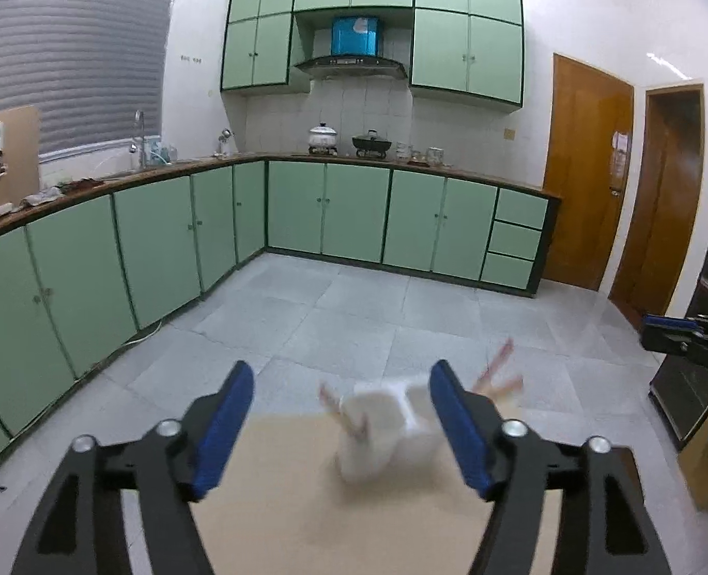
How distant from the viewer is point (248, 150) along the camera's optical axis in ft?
8.889

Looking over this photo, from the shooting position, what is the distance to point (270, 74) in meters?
2.001

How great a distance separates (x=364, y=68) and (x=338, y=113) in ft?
1.803

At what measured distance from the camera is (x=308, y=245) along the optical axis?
2424 millimetres

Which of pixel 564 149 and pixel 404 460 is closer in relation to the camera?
pixel 404 460

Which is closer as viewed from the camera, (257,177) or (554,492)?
(554,492)

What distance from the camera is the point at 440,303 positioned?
1964mm

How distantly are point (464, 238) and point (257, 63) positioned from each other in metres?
2.093

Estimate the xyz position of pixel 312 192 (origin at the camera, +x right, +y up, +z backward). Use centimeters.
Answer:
(-29.9, 68.9, -223.1)

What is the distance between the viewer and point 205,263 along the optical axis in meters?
1.731

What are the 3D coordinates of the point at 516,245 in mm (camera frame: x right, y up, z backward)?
(1137, 296, -2011)

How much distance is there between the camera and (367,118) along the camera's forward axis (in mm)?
2381

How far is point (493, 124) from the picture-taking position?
215.6 cm

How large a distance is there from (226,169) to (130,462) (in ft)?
6.523

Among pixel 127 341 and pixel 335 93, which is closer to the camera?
pixel 127 341

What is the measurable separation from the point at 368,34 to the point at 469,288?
2.070 metres

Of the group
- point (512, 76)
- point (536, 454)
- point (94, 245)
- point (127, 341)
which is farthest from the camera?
point (512, 76)

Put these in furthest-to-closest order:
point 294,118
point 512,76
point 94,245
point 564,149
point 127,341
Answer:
1. point 294,118
2. point 564,149
3. point 512,76
4. point 127,341
5. point 94,245

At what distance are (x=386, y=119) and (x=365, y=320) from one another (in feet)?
5.563

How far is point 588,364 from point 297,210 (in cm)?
223.6

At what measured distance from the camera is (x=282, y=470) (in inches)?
14.89

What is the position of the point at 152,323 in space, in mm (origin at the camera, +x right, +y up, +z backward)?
(-1021, -184, -1377)

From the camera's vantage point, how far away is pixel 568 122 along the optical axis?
194.3 centimetres
